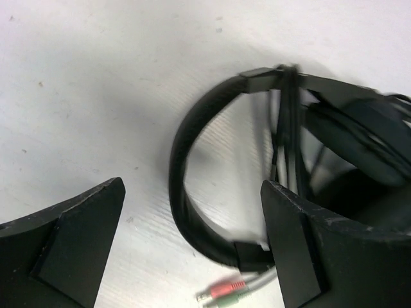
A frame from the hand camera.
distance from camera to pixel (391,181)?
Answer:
about 7.1 in
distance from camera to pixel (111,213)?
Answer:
about 5.3 in
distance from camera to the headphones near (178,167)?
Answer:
about 7.9 in
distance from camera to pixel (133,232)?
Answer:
about 8.5 in
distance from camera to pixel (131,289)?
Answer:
about 8.9 in
